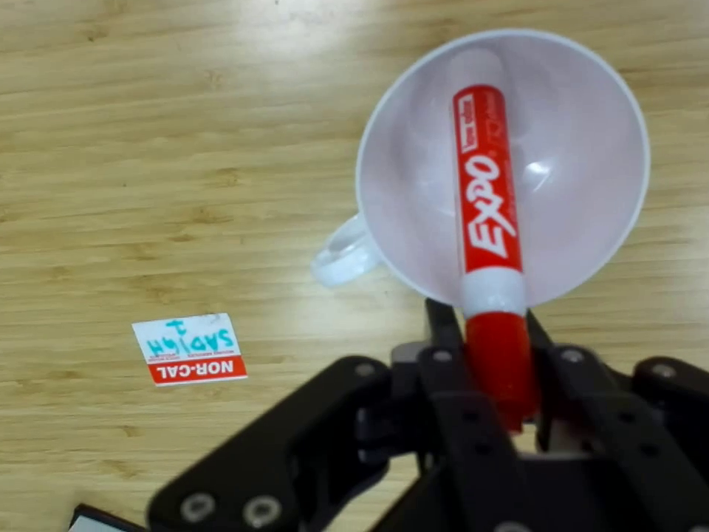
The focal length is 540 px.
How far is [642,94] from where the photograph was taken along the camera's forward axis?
19.8 centimetres

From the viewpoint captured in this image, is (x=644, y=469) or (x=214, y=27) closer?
(x=644, y=469)

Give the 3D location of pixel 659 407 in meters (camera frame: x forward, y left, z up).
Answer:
(0.111, -0.065, -0.030)

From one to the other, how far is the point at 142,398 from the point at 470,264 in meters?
0.220

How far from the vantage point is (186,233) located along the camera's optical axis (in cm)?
25.1

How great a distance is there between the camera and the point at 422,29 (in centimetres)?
20.0

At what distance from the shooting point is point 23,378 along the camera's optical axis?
302 mm

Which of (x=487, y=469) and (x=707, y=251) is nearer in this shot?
(x=487, y=469)

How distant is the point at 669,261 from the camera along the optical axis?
0.729 ft

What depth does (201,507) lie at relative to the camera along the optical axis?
0.273 feet

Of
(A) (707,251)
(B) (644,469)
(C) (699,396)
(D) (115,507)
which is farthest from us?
(D) (115,507)

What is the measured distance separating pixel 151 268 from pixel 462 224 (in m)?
0.166

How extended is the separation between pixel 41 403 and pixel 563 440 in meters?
0.294

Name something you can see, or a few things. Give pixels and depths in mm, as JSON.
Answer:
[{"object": "small red-and-white label", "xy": [190, 349], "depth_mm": 279}, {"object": "red-and-white marker", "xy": [488, 185], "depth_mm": 158}]

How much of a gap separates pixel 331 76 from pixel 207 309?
126mm

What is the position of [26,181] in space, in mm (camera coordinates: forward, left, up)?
(251, 147, 38)

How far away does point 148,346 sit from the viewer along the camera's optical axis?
0.282m

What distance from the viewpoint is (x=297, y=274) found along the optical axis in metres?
0.252
